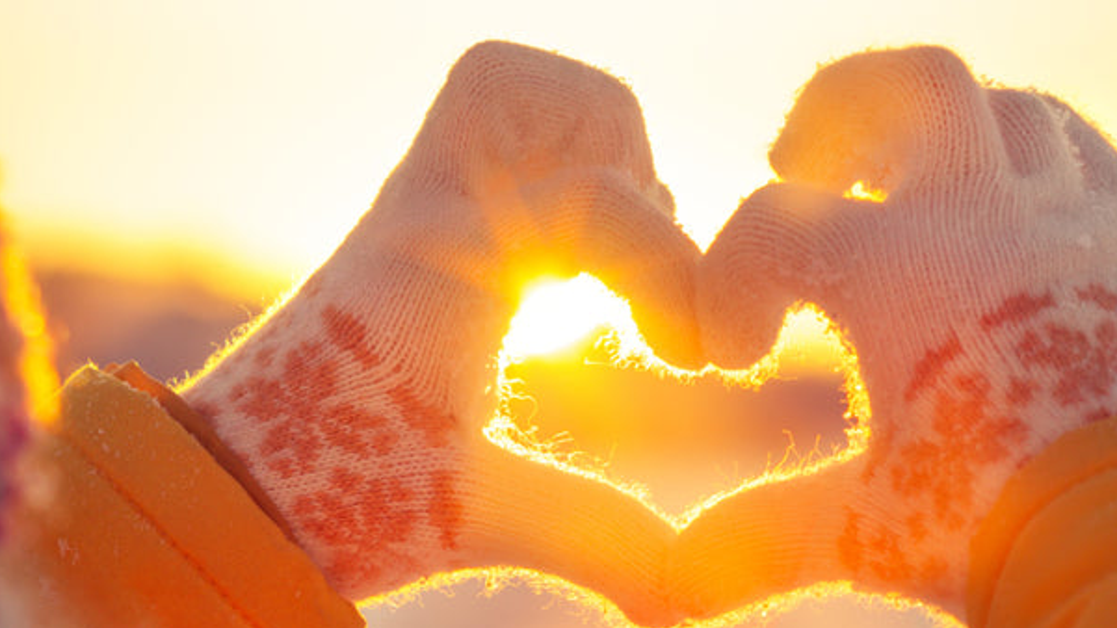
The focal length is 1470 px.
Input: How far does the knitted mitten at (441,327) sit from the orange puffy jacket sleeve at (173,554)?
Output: My estimate is 10.0 centimeters.
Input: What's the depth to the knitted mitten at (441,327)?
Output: That's 40.7 centimeters.
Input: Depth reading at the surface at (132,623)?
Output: Approximately 34.9 centimeters.
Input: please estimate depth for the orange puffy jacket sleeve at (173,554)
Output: About 35.3 centimeters.
